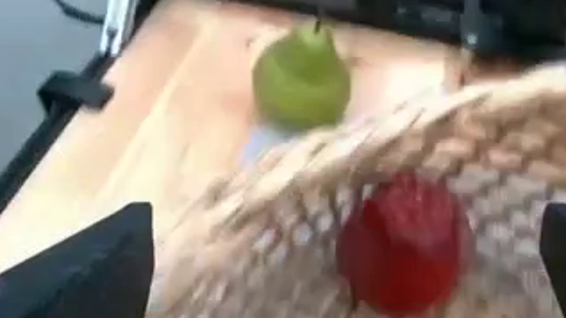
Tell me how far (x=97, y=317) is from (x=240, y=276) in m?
0.285

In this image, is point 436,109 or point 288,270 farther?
point 288,270

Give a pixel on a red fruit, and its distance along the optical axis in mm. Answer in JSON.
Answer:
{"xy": [402, 243], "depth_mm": 306}

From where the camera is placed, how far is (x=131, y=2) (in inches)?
20.72

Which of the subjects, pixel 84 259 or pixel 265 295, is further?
pixel 265 295

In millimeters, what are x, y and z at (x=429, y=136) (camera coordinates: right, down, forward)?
(46, -7, 179)

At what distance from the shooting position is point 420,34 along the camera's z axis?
0.539m

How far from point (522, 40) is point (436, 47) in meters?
0.076

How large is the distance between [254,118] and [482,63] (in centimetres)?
21.2

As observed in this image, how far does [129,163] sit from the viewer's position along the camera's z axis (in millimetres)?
447

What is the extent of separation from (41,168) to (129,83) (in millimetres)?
106

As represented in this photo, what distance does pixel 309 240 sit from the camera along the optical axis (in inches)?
15.23

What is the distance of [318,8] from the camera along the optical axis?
0.552 metres

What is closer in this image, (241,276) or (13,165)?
(241,276)

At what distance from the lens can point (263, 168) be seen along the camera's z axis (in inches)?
6.85

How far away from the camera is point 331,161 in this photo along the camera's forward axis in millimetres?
168

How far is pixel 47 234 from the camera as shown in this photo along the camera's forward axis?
16.02 inches

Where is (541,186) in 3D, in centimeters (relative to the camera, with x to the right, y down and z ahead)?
(14.9, 1.6, 32.7)
